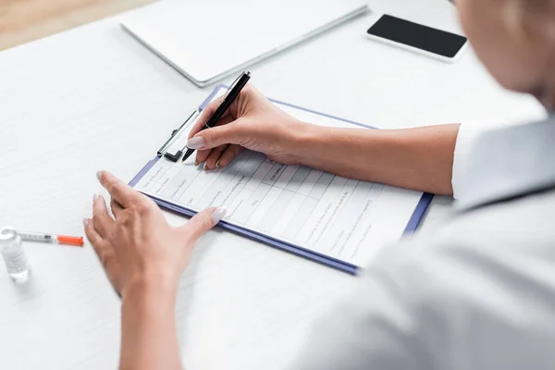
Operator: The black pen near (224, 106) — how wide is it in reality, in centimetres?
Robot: 1.0 centimetres or so.
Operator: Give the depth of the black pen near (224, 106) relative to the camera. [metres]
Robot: Roughly 1.200 metres.
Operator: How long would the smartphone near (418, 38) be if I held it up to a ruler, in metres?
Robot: close to 0.131 metres
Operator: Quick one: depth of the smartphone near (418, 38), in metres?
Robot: About 1.373 metres from the camera.
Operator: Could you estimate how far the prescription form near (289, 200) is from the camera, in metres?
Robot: It's roughly 1.124 metres from the lens.
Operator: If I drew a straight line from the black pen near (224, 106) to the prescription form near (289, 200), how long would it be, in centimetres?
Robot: Around 15.4 centimetres.
